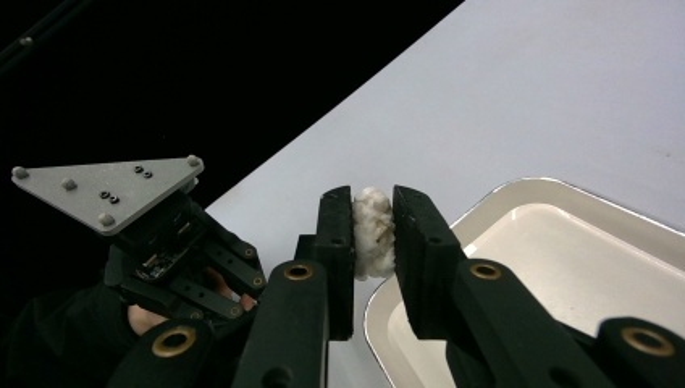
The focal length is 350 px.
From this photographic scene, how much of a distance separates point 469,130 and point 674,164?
14.7cm

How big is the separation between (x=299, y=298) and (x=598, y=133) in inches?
10.39

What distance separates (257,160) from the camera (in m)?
1.16

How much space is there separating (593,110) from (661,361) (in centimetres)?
26.2

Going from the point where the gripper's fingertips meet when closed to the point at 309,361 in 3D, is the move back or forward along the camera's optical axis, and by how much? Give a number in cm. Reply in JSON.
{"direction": "back", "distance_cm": 6.4}

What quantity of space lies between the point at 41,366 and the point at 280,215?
0.24 meters

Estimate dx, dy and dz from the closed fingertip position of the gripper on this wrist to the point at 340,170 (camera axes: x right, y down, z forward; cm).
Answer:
(-1.1, -3.2, 28.2)

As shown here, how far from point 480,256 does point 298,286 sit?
18.8 centimetres

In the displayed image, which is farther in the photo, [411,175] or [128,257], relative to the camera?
[411,175]

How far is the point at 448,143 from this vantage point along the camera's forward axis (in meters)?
0.32

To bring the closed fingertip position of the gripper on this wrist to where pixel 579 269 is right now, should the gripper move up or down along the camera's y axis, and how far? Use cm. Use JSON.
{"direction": "down", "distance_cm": 3.4}

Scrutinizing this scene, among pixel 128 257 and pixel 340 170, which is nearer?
pixel 128 257

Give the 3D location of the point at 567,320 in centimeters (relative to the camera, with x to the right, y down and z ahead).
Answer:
(11.2, 6.3, 17.3)

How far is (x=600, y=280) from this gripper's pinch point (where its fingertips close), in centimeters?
14.4

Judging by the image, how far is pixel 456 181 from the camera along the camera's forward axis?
0.28 metres

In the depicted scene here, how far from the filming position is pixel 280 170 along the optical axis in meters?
0.48

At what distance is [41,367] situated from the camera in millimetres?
300

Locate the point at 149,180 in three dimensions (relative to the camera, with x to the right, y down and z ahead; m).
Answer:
(-0.106, -0.007, 0.193)

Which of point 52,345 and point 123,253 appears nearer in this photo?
point 123,253

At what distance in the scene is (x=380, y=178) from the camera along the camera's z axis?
343 millimetres

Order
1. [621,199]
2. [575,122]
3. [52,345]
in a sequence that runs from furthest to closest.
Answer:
[52,345]
[575,122]
[621,199]

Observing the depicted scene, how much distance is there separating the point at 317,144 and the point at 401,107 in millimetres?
122

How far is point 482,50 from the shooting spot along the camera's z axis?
0.40 m

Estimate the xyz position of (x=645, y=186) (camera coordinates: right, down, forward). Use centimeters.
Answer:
(17.3, -0.4, 19.8)

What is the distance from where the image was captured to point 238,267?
22.6 cm

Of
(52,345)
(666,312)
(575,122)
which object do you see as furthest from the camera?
(52,345)

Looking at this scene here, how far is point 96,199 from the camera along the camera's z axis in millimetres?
182
